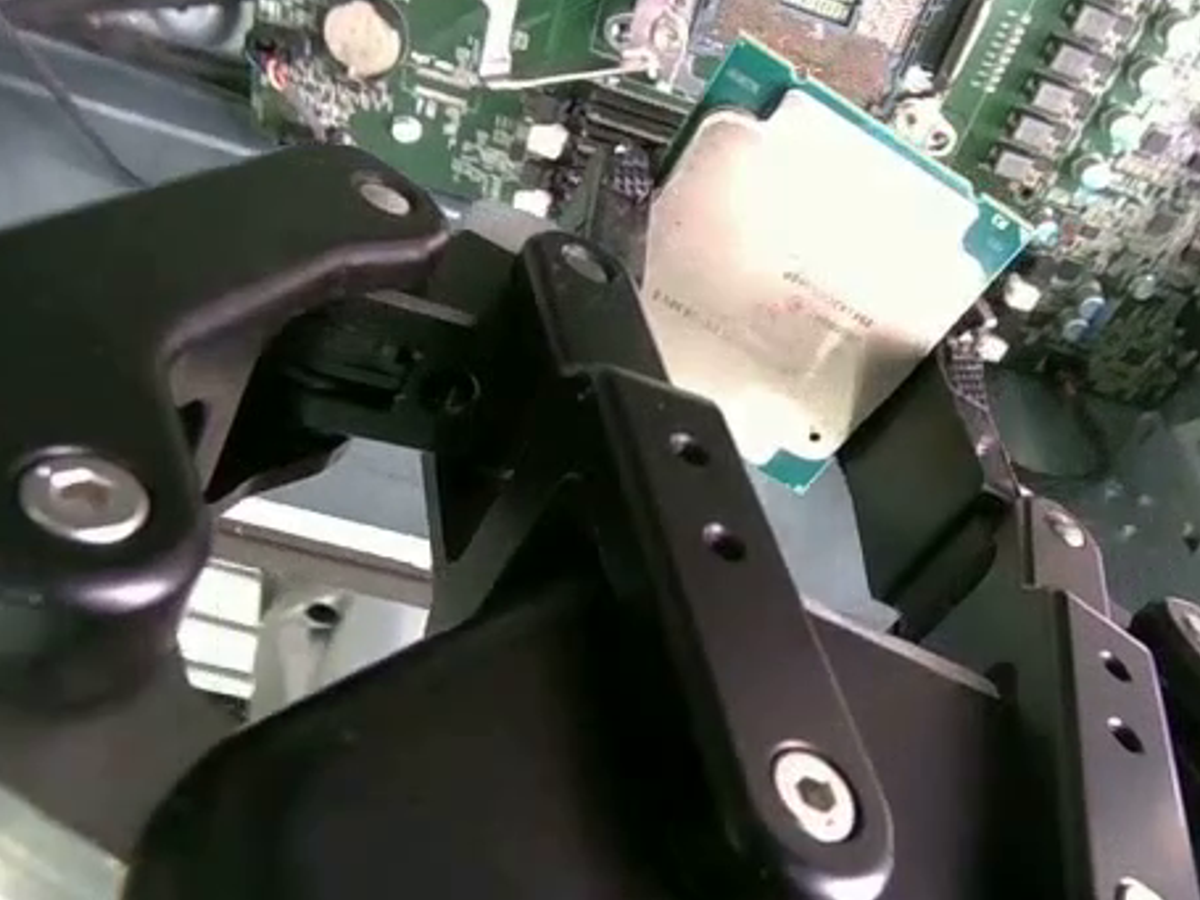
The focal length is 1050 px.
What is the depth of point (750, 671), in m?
0.073
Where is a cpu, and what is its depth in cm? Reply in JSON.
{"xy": [808, 259], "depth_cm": 14.6}
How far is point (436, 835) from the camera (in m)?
0.061
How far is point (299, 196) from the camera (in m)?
0.100
